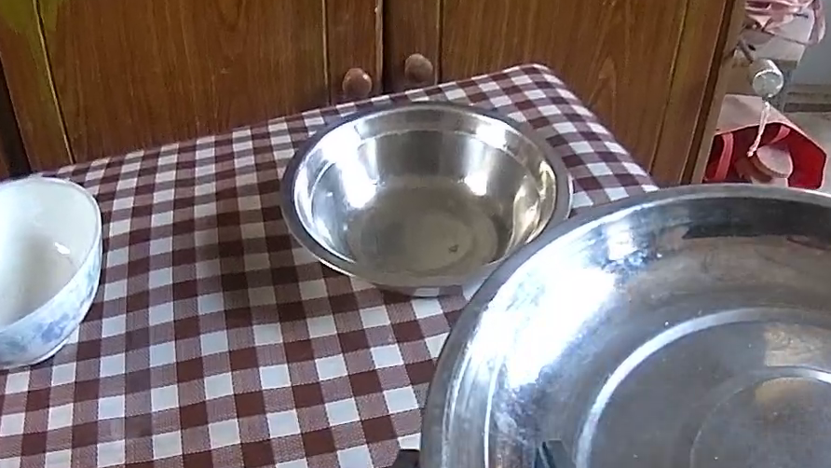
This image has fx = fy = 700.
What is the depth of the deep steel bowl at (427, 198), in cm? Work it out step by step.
Physical size ≈ 16.4 cm
Opposite edges: (284, 198), (569, 198)
Size in the image = 569 − 284 = 285 px
Distance = focal length × physical size ÷ size in the image = 700 × 16.4 ÷ 285 = 40.3 cm
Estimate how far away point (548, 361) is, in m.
0.19
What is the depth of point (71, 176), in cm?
47.6
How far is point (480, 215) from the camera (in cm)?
43.8
